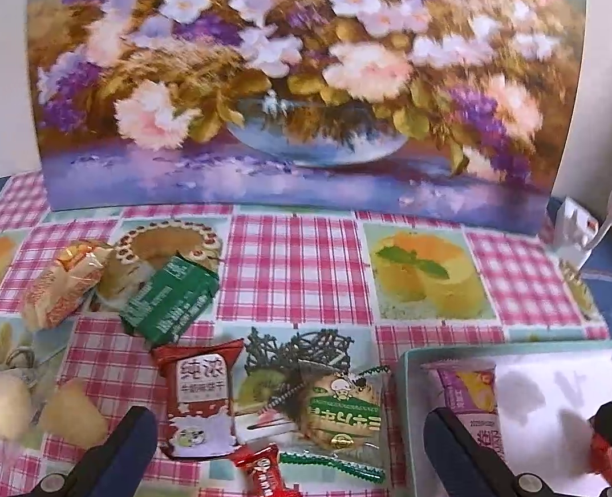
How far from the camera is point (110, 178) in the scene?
33.1cm

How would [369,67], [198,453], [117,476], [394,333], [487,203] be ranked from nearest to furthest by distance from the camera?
[117,476]
[198,453]
[394,333]
[369,67]
[487,203]

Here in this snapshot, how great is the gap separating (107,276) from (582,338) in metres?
0.473

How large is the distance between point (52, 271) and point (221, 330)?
6.03 inches

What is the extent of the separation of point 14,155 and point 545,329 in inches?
28.74

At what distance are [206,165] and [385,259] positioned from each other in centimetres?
19.4

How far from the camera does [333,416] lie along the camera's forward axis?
192 mm

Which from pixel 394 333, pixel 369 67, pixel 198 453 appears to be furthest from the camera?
pixel 369 67

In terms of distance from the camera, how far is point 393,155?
0.332m

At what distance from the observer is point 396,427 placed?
0.210m

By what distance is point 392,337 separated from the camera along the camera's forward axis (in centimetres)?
26.0

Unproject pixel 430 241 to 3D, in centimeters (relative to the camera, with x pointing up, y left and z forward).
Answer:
(1.1, -12.6, 34.3)

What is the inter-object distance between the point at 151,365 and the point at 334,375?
0.133m

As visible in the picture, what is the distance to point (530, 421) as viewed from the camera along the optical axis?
211mm

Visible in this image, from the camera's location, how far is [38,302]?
0.215 m

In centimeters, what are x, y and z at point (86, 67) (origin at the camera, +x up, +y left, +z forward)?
(19.5, 21.1, 26.7)

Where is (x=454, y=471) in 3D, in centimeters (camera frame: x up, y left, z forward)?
(-6.1, -4.4, 7.8)

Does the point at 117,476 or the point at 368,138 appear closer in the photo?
the point at 117,476

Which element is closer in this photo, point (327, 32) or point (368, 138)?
point (327, 32)

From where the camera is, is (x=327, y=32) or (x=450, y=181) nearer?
(x=327, y=32)

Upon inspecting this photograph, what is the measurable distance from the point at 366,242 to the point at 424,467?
0.210m

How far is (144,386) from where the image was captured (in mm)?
215

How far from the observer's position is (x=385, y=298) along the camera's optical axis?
286 mm
